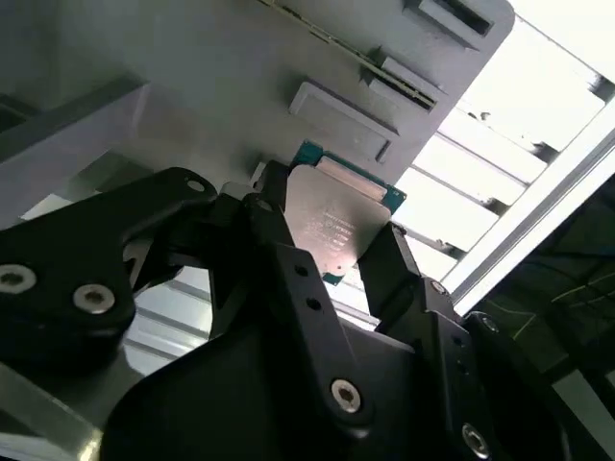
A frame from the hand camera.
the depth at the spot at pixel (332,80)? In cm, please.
19.1 cm
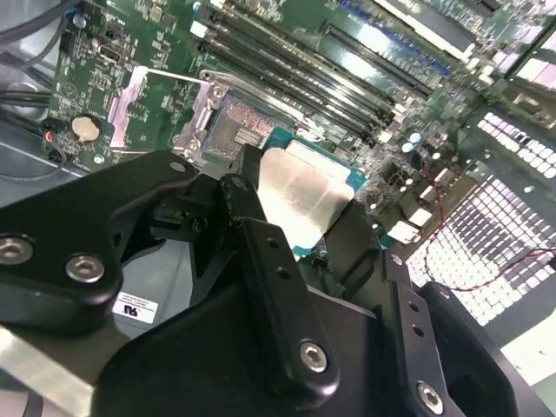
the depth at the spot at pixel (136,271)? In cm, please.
24.1 cm
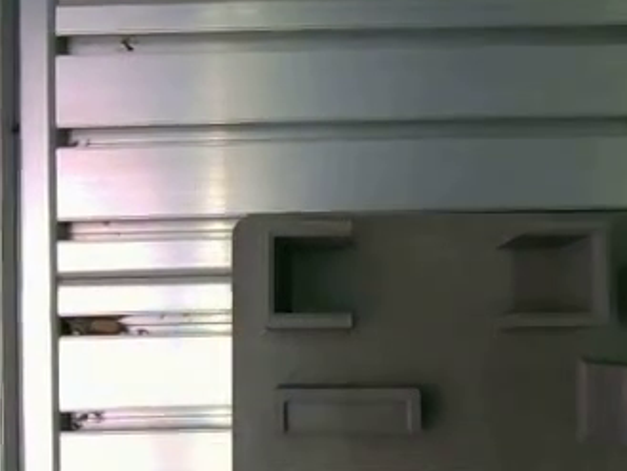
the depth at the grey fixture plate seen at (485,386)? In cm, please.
30.3 cm
